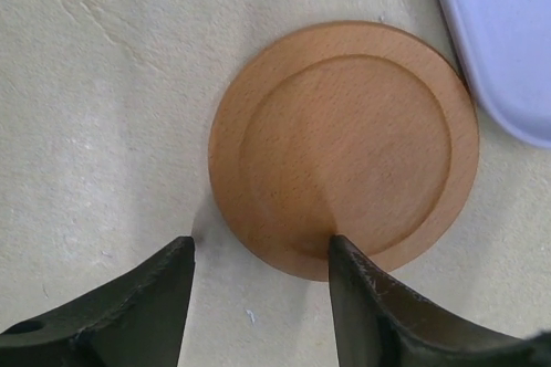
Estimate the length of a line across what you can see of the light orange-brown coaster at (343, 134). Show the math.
True size ≈ 9.0 cm
Opposite edges: (210, 168), (477, 129)
Size in pixels = √((477 - 210)² + (168 - 129)²) = 270 px
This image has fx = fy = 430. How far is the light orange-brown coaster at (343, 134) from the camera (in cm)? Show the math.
Depth = focal length · true size / size in pixels = 430 · 9.0 / 270 = 14.3 cm
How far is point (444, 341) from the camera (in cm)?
6.3
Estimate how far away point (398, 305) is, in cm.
8.6
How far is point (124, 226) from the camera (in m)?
0.153
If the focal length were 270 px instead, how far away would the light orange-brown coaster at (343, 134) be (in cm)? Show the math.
Depth = focal length · true size / size in pixels = 270 · 9.0 / 270 = 9.0 cm
